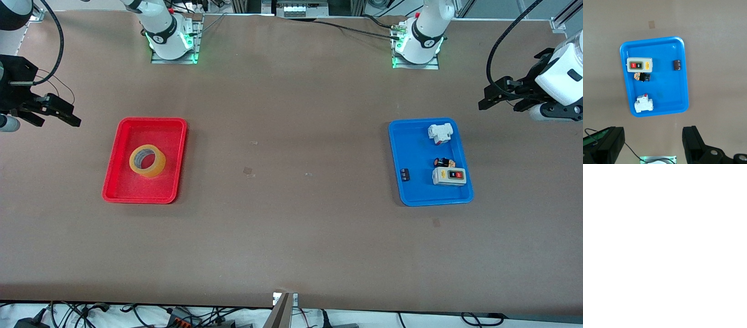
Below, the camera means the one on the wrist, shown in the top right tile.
Quick one: depth of the spot at pixel 721,36, in cm? Leave out the unit.
Answer: 56.1
dist the blue tray at 684,82 to the spot at pixel 721,36, in cm? Leave out the unit.
Answer: 24.7
how far away is the spot at pixel 634,146 from the camera in this shot
Give it in cm. Leave out the unit.
Answer: 66.8
From where this photo was taken, how far away is the blue tray at 684,82, in cm? Leave out the unit.
Answer: 57.2
